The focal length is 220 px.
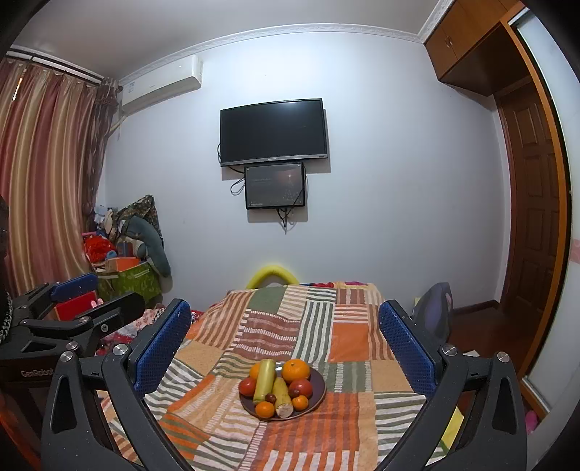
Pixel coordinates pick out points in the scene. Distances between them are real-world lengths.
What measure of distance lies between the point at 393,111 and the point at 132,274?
2238 mm

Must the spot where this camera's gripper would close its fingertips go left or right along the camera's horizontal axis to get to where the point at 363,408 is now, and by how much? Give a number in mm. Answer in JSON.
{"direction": "right", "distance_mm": 155}

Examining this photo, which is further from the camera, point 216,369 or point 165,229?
point 165,229

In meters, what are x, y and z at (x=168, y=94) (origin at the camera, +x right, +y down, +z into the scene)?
(-0.984, -1.245, 1.436)

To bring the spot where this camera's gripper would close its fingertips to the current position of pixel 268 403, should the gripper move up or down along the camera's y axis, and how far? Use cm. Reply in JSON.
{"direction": "down", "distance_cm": 27.9}

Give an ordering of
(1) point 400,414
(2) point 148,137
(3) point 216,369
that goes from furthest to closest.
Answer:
(2) point 148,137, (3) point 216,369, (1) point 400,414

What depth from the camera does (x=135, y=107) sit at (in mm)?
1477

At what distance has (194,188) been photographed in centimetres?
155.5

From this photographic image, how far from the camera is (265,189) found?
141.6 cm

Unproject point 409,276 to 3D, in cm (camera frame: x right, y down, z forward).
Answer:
(92.7, 26.7, 145.8)

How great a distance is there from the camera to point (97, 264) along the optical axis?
127.1 centimetres

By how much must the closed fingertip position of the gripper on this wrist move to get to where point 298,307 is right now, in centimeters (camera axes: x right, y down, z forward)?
(5.3, 20.1, 63.6)

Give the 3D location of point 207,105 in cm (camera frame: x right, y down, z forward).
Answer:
(-58.5, -104.4, 144.5)

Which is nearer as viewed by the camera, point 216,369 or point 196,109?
point 216,369

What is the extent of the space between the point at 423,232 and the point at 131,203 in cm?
238.9

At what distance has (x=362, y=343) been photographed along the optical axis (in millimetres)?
569

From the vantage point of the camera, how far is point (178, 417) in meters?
0.308

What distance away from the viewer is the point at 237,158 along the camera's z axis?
141.3 centimetres

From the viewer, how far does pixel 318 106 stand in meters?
1.299

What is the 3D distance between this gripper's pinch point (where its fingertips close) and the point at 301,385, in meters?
0.377

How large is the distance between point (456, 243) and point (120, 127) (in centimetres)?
315.8

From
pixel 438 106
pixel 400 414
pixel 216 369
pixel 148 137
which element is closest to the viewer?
pixel 400 414

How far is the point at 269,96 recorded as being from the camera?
1.386m

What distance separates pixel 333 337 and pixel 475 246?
162.4cm

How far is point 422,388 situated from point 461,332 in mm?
1922

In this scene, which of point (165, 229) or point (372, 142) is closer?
point (372, 142)

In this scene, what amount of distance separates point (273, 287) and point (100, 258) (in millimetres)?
1431
